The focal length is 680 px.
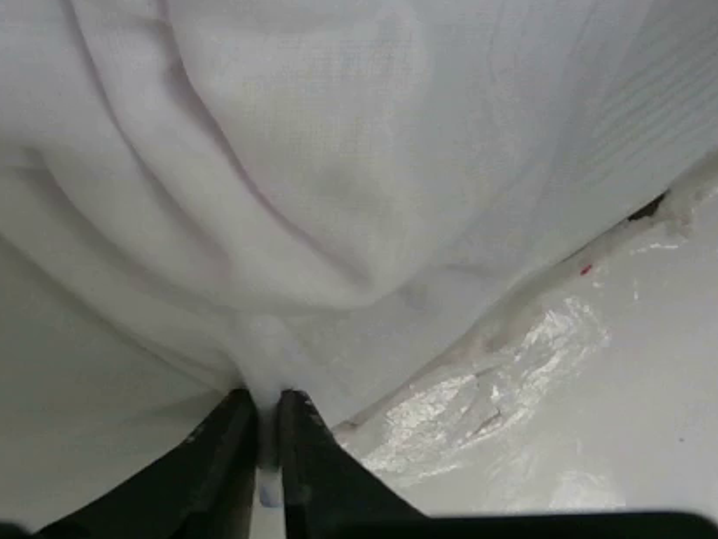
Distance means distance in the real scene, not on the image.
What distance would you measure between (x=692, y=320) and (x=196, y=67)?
15.7 cm

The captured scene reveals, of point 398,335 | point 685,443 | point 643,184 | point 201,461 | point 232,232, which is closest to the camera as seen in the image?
point 201,461

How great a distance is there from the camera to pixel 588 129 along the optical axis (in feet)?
0.51

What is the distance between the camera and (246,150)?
0.12 m

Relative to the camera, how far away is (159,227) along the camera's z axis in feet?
0.39

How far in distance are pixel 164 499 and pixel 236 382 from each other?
0.06m

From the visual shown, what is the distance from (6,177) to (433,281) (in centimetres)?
8.8

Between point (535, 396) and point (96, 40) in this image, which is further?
point (535, 396)

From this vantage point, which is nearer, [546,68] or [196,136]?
[196,136]

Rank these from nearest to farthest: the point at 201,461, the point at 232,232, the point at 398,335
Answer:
the point at 201,461 → the point at 232,232 → the point at 398,335

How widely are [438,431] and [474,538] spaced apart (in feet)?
0.48

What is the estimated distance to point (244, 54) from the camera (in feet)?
0.37

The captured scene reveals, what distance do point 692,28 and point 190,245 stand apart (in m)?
0.12

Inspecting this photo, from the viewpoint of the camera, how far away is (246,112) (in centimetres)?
11.4

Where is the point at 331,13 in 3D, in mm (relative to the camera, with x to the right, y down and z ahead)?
(-5, -42, 115)

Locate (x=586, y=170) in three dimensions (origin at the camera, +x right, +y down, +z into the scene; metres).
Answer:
(0.051, -0.022, 0.162)

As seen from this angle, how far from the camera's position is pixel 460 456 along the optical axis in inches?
7.13

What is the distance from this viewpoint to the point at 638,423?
0.21 m

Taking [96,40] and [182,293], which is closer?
[96,40]

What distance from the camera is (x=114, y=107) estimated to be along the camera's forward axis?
0.11 meters

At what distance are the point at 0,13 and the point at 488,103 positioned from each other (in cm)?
8.6

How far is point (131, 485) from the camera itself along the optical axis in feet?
0.28

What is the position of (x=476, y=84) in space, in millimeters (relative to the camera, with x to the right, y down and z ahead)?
(21, -34, 132)
